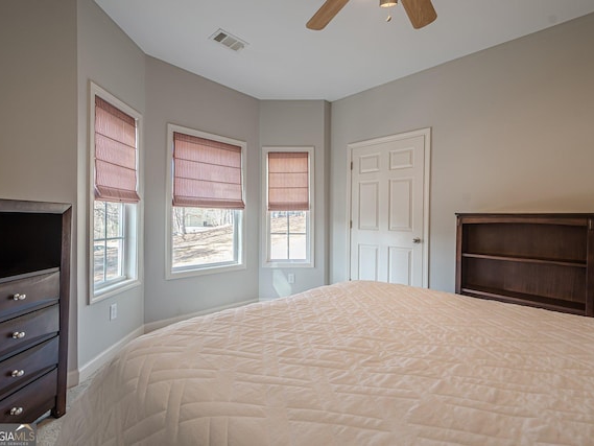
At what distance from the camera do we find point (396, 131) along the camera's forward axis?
11.1ft

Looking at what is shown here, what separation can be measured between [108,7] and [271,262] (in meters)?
2.90

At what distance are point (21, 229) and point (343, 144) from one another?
10.5 ft

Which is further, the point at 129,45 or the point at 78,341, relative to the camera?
the point at 129,45

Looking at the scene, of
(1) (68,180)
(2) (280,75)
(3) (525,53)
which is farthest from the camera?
(2) (280,75)

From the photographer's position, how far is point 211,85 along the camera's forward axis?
348cm

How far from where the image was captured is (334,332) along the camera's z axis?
4.04 ft

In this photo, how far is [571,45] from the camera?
7.48ft

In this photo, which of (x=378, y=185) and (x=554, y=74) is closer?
(x=554, y=74)

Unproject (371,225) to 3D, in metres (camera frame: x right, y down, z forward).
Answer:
(0.89, 0.02, 3.62)

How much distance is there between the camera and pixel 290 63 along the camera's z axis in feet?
10.0

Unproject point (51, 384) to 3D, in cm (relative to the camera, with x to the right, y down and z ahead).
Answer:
(-138, 91, 175)

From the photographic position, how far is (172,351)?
3.44 feet

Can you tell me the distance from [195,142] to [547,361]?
334 cm

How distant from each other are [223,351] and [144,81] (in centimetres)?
290

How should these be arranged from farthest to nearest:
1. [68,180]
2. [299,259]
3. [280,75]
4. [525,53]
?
[299,259], [280,75], [525,53], [68,180]

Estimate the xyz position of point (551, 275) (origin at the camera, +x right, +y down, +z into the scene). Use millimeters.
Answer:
(1989, 407, 2331)

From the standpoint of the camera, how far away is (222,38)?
267 centimetres

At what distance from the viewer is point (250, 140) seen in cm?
385

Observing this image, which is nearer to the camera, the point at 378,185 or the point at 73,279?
the point at 73,279

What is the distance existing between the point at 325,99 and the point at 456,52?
1585 millimetres

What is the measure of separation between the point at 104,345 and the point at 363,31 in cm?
331

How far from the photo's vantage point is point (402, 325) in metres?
1.31
